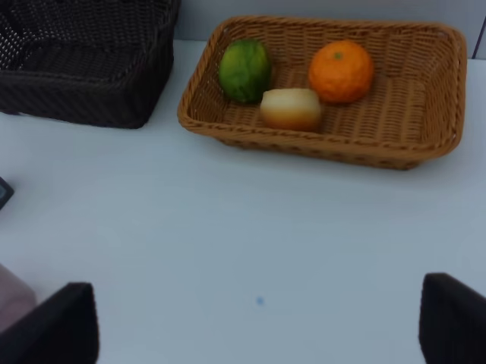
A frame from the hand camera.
Input: Estimate the distance between the camera and the cup located at (11, 292). Answer in centimeters.
Output: About 43.2 cm from the camera.
Input: The tan basket located at (320, 146) length (centimeters)?
Output: Probably 29.7 cm.
Input: Estimate the distance between the camera and the tan basket located at (320, 146). Answer in centimeters.
Output: 45.6 cm from the camera.
